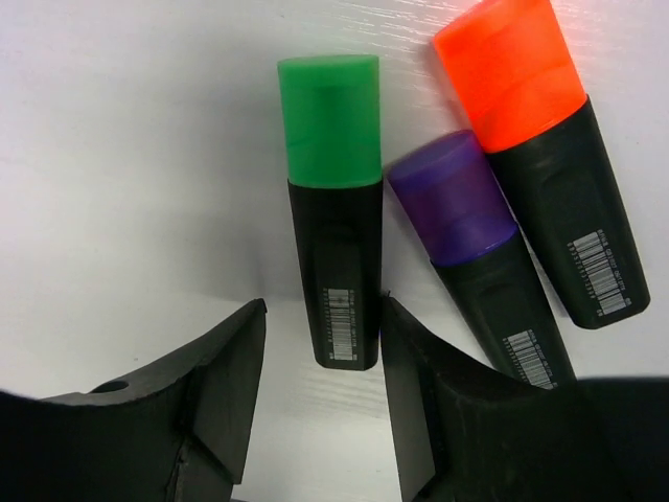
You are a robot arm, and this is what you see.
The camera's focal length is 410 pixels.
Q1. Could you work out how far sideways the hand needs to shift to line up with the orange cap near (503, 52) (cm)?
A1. right 4.4

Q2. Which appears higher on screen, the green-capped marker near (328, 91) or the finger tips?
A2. the green-capped marker near (328, 91)

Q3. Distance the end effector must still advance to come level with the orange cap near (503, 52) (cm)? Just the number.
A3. 1.5

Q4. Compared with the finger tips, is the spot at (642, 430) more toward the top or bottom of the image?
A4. bottom

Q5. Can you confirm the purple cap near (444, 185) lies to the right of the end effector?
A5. yes

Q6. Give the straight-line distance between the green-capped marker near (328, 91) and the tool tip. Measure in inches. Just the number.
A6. 3.0

